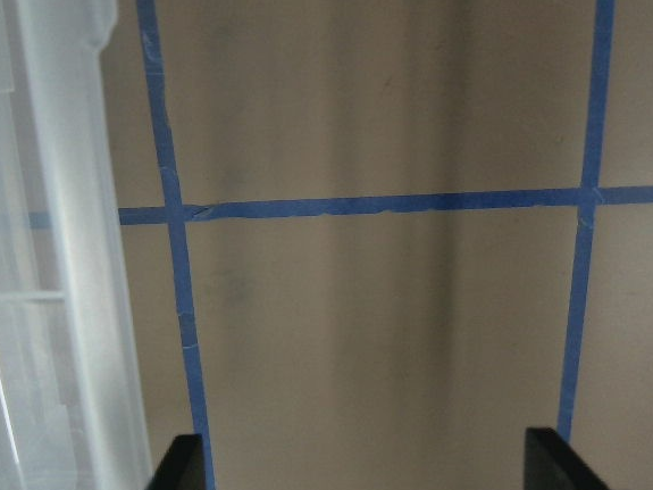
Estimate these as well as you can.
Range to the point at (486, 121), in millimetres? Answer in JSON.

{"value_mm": 292}

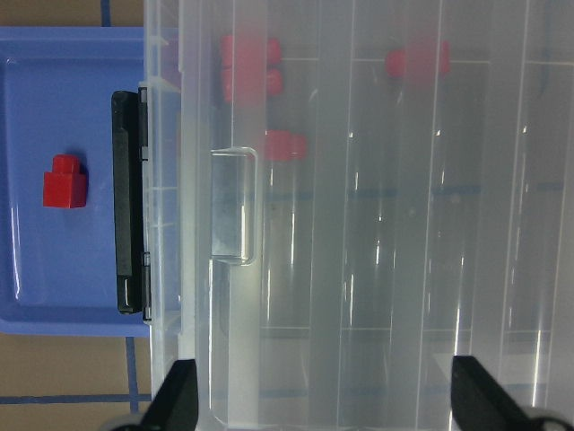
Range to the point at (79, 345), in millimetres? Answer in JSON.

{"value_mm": 483}

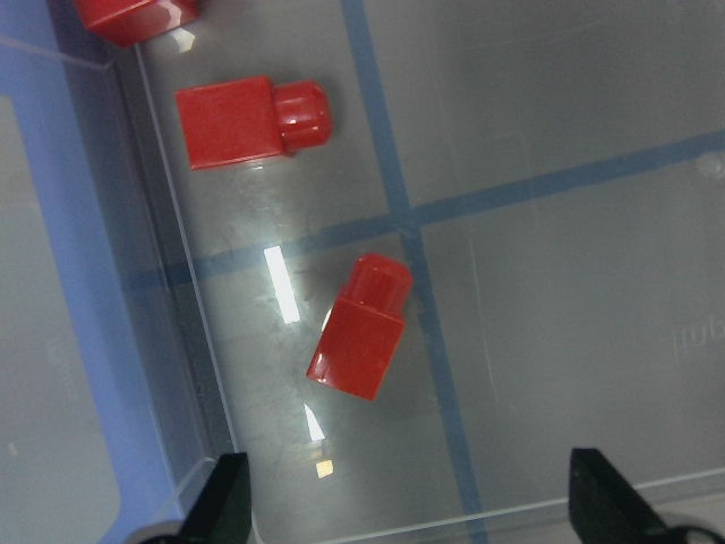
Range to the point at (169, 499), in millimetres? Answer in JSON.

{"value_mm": 226}

